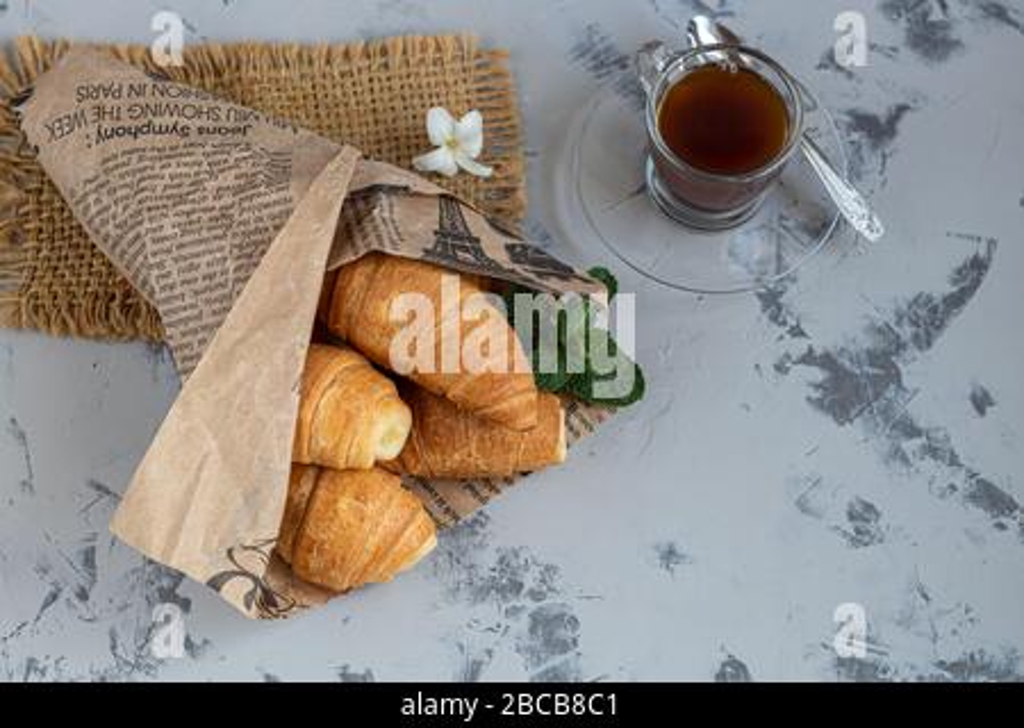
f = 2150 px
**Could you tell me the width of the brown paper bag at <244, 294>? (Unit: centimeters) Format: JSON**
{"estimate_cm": 16.9}

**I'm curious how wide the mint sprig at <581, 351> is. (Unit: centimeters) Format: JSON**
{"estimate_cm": 6.4}

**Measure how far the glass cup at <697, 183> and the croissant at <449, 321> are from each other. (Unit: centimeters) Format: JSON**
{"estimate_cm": 15.0}

